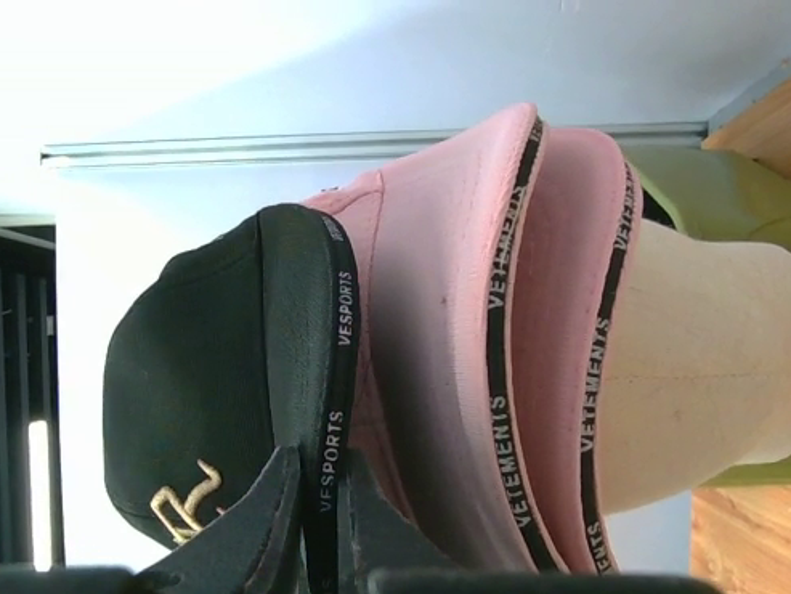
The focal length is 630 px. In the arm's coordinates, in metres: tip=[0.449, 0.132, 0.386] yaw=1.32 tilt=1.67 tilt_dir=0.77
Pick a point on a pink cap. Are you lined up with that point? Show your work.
Pink cap: pixel (438, 305)
Where the gripper would land, going straight down: (444, 469)
Gap right in the image: about 0.009 m
Gap up in the image: about -0.037 m (as if seen from straight overhead; perspective puts the point's pixel above the landing spot)
Image right, in the arm's axes = (cos(yaw), sin(yaw)) = (cos(1.32), sin(1.32)) = (0.248, 0.969)
Image up, in the arm's axes = (-sin(yaw), cos(yaw)) = (-0.969, 0.248)
Move = gap right * image right + gap up * image up = 0.009 * (0.248, 0.969) + (-0.037) * (-0.969, 0.248) = (0.038, 0.000) m
New position = tip + move = (0.449, 0.132) + (0.038, 0.000) = (0.487, 0.132) m
Distance to move = sqrt(0.038^2 + 0.000^2) = 0.038 m
Lined up (within 0.02 m)? 0.038 >= 0.02, so no
